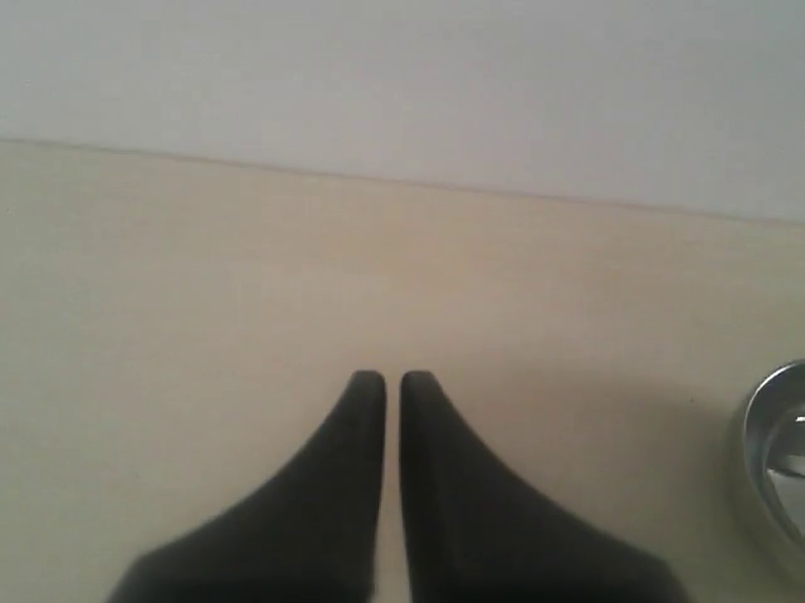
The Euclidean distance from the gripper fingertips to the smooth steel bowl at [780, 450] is 323 millimeters.
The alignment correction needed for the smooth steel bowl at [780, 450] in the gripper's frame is 213 millimeters right and 146 millimeters down.
